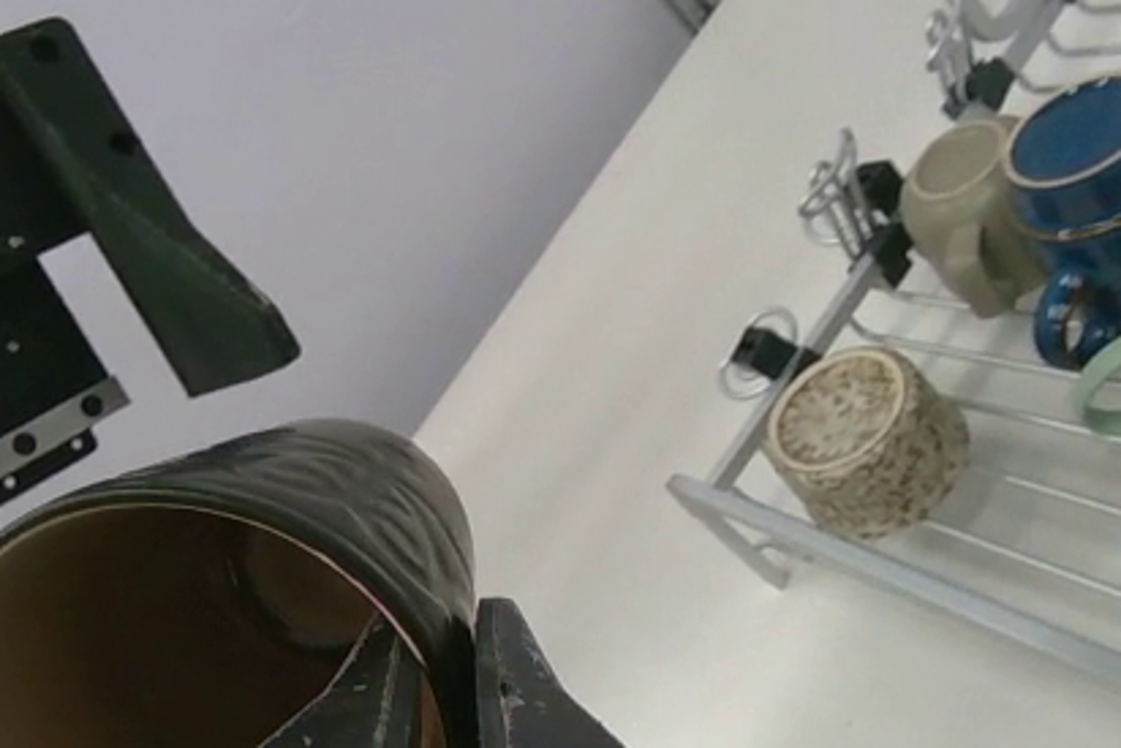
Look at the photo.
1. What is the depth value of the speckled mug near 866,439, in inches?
15.8
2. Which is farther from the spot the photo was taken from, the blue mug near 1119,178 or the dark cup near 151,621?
blue mug
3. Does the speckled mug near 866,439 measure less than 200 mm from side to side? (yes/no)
yes
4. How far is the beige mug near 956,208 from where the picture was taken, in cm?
41.5
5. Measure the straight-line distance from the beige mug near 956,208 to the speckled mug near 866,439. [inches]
4.0
